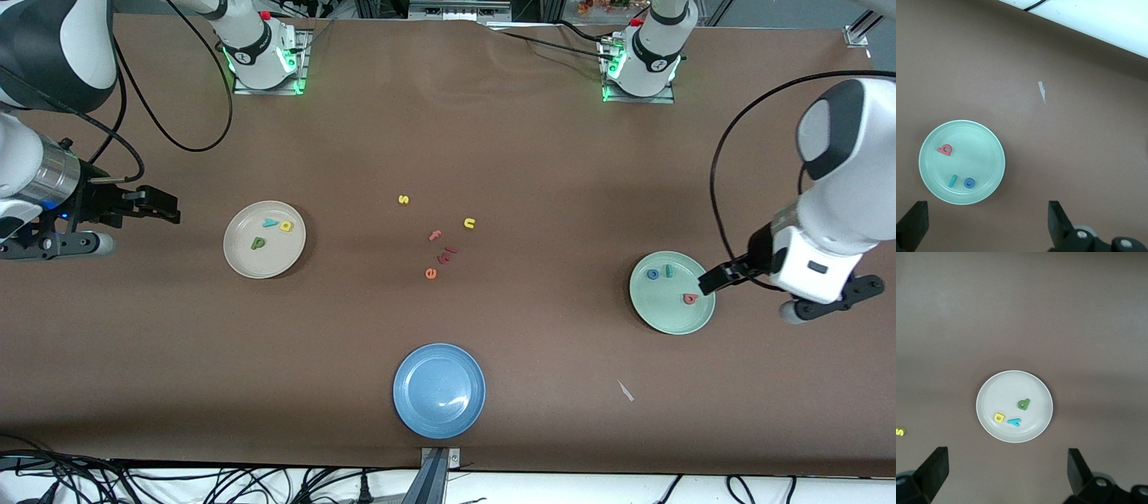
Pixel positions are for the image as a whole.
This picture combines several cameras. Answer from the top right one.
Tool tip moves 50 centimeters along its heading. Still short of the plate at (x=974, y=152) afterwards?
no
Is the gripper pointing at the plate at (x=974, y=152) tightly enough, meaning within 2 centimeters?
no
